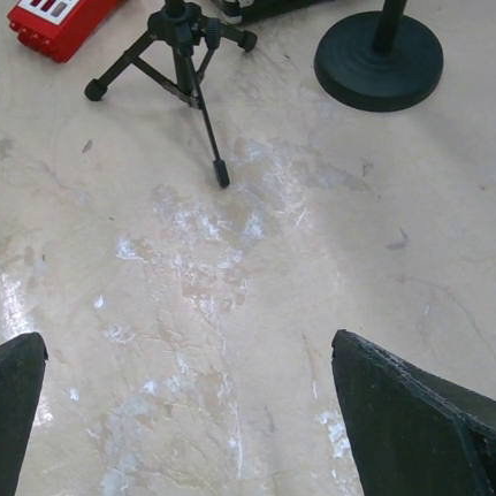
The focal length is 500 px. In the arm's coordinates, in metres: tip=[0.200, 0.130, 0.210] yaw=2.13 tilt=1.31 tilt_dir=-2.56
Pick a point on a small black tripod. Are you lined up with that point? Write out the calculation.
Small black tripod: pixel (178, 25)
Going straight down, the gripper lands at: (214, 470)
Error right in the image ~ -0.012 m
Error up in the image ~ 0.287 m
Image right, in the arm's axes = (cos(yaw), sin(yaw)) = (cos(2.13), sin(2.13)) = (-0.531, 0.848)
Image up, in the arm's axes = (-sin(yaw), cos(yaw)) = (-0.848, -0.531)
Move = error right * image right + error up * image up = -0.012 * (-0.531, 0.848) + 0.287 * (-0.848, -0.531) = (-0.237, -0.163) m
New position = tip + move = (0.200, 0.130) + (-0.237, -0.163) = (-0.037, -0.033) m
Distance to move = sqrt((-0.237)**2 + (-0.163)**2) = 0.288 m
Lined up (within 0.02 m)? 0.288 >= 0.02, so no
